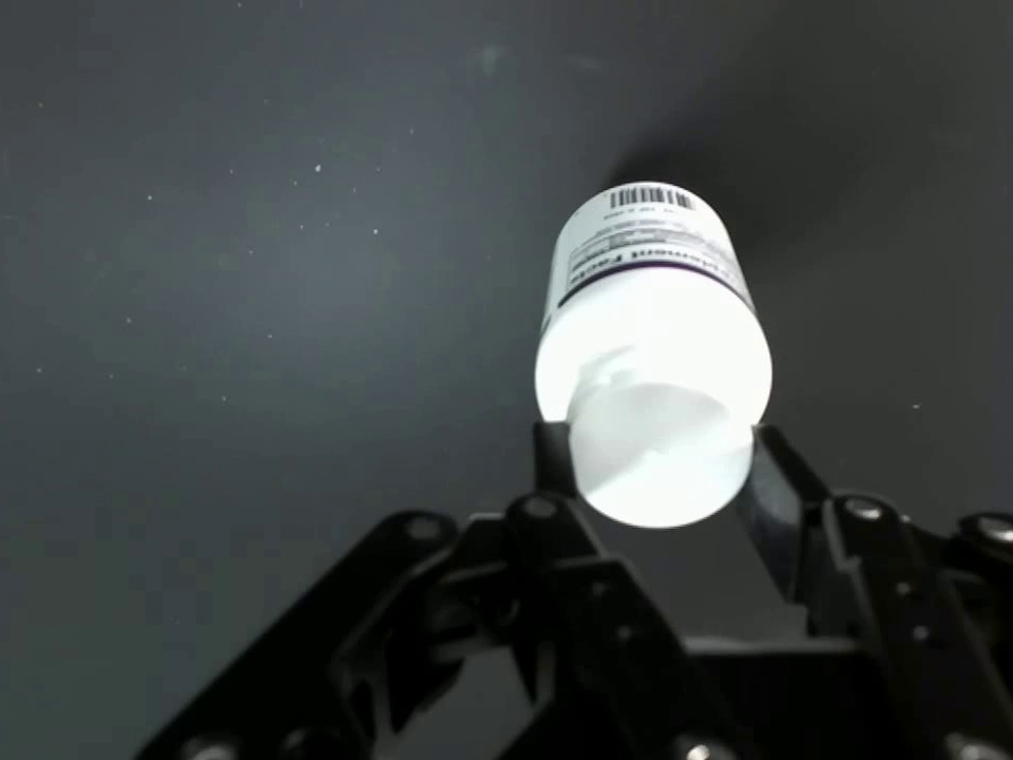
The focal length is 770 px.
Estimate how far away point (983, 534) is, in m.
0.118
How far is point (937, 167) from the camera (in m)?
0.253
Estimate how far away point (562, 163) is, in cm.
27.0
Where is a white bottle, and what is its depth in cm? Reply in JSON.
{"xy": [655, 307], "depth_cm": 16.4}
